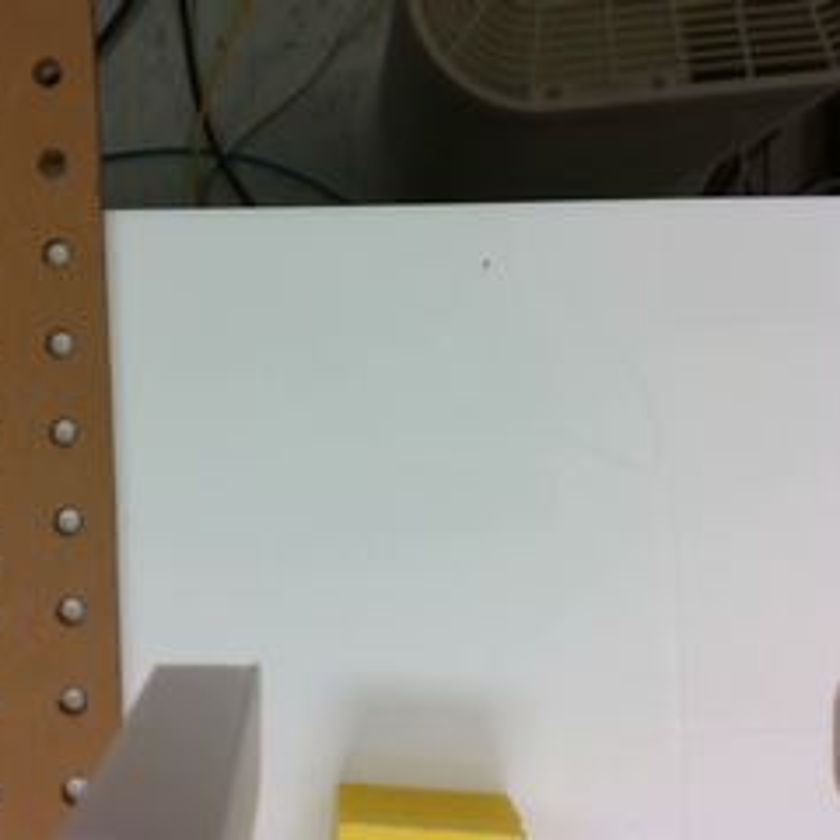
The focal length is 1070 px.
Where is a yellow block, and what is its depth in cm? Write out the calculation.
Location: (428, 810)
Edges: (337, 812), (516, 812)
Apparent span = 516 - 337 = 179 px
Actual span ≈ 5.0 cm
Depth = focal length · actual span / apparent span = 1070 · 5.0 / 179 = 29.9 cm
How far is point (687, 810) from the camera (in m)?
0.30
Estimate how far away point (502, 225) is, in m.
0.31
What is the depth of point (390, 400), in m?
0.31
